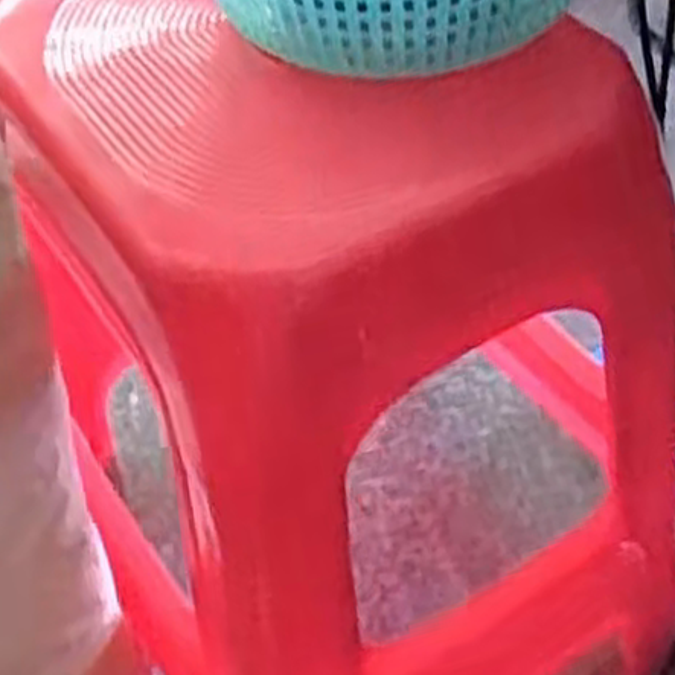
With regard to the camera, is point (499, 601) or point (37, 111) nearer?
point (37, 111)

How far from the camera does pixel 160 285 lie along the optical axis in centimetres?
48.0

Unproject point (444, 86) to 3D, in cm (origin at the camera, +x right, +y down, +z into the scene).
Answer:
(5.1, -11.9, 54.4)

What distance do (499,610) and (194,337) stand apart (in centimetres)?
27.6

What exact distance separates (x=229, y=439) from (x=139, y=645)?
23.1 centimetres

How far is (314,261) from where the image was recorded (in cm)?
47.0

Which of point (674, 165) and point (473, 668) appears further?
point (674, 165)

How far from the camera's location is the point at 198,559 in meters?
0.622

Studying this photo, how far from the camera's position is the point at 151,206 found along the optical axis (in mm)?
516

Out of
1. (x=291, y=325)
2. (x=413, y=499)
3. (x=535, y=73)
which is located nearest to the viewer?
(x=291, y=325)

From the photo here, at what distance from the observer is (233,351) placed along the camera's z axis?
0.505 metres

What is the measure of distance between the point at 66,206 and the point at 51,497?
0.145m

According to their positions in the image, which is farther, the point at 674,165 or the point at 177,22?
the point at 674,165

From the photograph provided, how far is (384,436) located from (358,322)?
1.672 feet

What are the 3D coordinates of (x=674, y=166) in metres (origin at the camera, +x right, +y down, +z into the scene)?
(0.364, -0.185, 1.253)

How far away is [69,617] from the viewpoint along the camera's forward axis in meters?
0.621

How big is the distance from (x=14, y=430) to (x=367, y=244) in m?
0.189

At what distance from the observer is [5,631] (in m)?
0.592

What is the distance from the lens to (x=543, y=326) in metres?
0.809

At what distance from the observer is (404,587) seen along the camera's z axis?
928 millimetres

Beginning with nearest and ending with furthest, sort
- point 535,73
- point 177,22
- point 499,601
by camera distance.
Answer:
1. point 535,73
2. point 177,22
3. point 499,601

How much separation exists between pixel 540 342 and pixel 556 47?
1.036 feet

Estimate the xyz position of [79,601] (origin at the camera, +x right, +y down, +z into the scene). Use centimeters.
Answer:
(-13.7, 14.0, 62.2)
